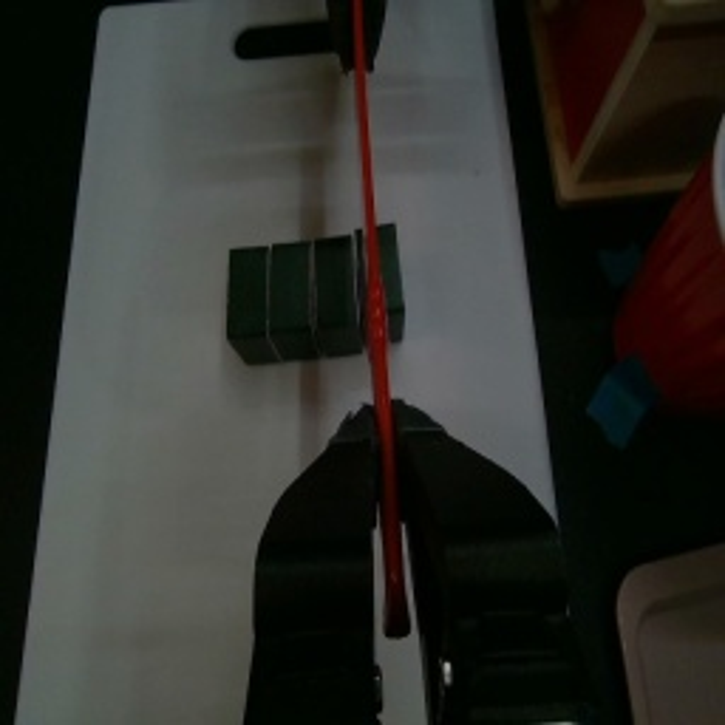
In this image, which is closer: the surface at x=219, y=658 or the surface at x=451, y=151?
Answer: the surface at x=219, y=658
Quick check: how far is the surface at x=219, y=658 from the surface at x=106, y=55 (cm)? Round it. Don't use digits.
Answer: twenty-nine centimetres
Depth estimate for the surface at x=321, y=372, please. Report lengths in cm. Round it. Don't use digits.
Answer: twenty-four centimetres
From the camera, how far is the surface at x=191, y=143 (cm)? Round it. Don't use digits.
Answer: twenty-eight centimetres
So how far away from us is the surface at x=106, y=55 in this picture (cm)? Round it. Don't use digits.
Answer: twenty-nine centimetres
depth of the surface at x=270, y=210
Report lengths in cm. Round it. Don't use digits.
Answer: twenty-six centimetres
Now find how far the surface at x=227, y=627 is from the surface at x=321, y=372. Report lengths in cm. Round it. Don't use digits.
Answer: eleven centimetres
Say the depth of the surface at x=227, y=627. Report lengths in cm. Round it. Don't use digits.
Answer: twenty-two centimetres
